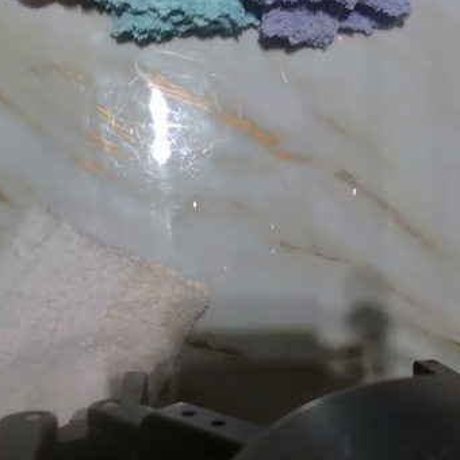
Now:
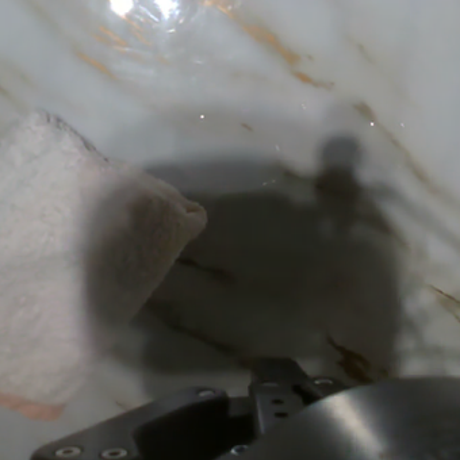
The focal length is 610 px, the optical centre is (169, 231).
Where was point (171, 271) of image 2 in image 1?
[184, 356]
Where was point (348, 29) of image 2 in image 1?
[315, 107]
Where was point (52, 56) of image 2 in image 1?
[50, 164]
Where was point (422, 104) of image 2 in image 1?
[399, 165]
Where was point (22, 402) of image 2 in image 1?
out of view
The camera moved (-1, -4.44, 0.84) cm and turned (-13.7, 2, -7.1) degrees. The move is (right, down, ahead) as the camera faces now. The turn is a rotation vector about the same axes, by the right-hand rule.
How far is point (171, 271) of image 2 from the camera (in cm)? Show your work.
Match in image 1: (184, 356)
Lens distortion: small
Corrected for the turn = (184, 356) rotated by (13.7, -2, 7.1) degrees = (156, 208)
Disparity in y = 208 - 271 = -63 px
Pixels from centre = 208 - 231 = -23 px
Depth = (focal length * move down - pixels from centre * move ahead) / disparity = (610 * (-4.44) - (-23) * 0.84) / (-63) = (-2708.4 - (-19.32)) / (-63) = -2689.08 / (-63) = 42.7 cm
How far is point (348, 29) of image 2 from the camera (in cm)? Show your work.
Match in image 1: (315, 107)
Lens distortion: small
Corrected for the turn = (315, 107) rotated by (13.7, -2, 7.1) degrees = (328, -34)
Disparity in y = -34 - 29 = -63 px
Pixels from centre = -34 - 231 = -265 px
Depth = (focal length * move down - pixels from centre * move ahead) / disparity = (610 * (-4.44) - (-265) * 0.84) / (-63) = (-2708.4 - (-222.6)) / (-63) = -2485.8 / (-63) = 39.5 cm
